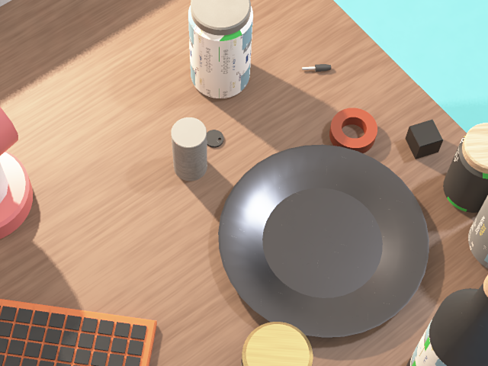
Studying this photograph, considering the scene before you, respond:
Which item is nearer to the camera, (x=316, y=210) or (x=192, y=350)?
(x=192, y=350)

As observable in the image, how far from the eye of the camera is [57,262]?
1.196 metres

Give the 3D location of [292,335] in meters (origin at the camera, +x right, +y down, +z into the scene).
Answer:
(0.051, 0.160, 1.046)

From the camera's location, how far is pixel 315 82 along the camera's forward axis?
4.343ft

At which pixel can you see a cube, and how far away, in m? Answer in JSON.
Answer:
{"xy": [424, 139], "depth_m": 1.250}

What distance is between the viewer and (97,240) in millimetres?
1211

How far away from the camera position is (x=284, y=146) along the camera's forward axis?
4.192 ft

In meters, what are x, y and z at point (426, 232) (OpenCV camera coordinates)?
(0.220, 0.059, 1.206)

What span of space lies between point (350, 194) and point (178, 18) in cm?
34.8

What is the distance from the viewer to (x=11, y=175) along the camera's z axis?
1209 millimetres

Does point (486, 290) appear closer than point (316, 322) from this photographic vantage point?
Yes

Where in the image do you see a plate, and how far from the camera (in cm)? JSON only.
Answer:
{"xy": [323, 240], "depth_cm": 121.4}

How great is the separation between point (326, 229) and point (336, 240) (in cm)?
1.8

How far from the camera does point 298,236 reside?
3.987 ft

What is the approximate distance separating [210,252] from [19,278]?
22.9 centimetres

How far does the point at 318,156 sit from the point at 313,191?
4.6 centimetres

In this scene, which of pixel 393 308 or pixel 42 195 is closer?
pixel 393 308

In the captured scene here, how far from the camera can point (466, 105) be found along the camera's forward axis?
2.151 metres

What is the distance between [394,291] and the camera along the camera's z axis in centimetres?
117.5
